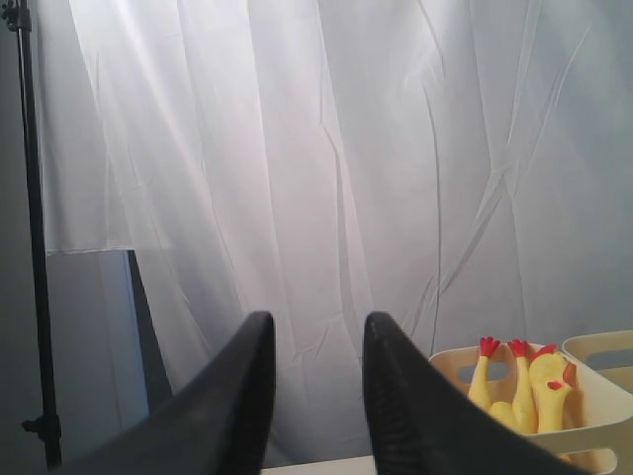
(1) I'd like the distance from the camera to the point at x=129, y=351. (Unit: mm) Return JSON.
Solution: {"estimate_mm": 1071}
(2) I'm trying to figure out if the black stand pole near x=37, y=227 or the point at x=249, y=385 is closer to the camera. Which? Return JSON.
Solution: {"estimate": "point at x=249, y=385"}
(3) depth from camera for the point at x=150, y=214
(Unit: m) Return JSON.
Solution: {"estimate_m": 0.901}
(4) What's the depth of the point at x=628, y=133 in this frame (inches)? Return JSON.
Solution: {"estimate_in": 30.5}
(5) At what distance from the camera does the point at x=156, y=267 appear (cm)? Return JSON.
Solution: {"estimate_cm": 92.7}
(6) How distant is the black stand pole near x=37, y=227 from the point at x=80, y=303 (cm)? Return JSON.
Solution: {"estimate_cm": 31.4}
